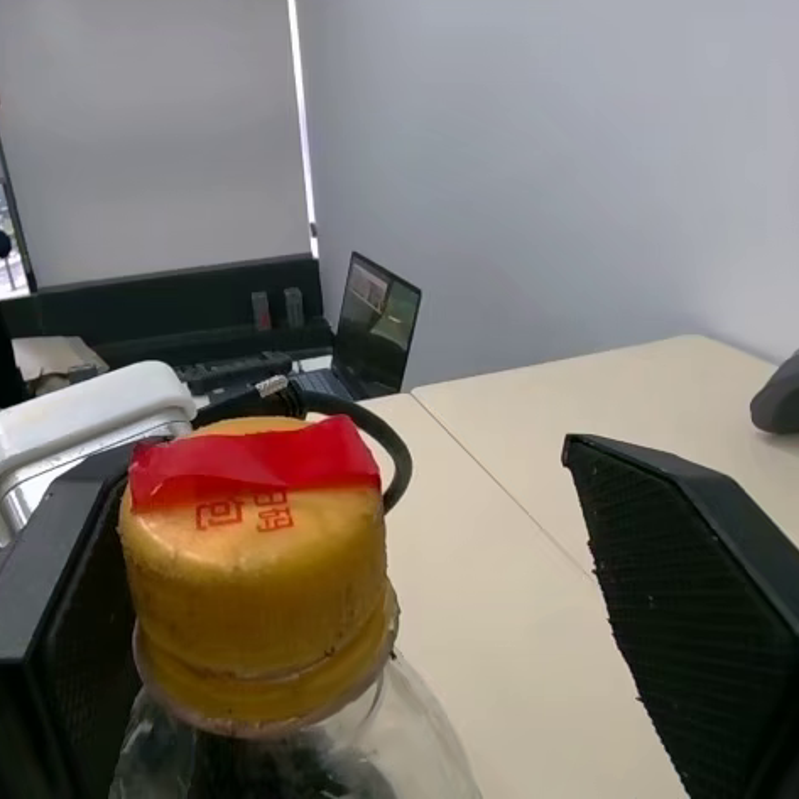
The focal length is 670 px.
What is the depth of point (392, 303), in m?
0.928
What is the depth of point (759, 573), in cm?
6.5
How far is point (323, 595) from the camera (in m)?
0.068
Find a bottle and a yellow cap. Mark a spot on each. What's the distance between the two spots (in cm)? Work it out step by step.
Bottle: at (281, 693), depth ≈ 7.5 cm
Yellow cap: at (266, 625), depth ≈ 6.7 cm
Offset in the image plane ≈ 1.0 cm
Depth offset = 7.5 - 6.7 = 0.8 cm
Total distance = √(offset in the image plane² + depth offset²) = √(1.0² + 0.8²) = 1.3 cm
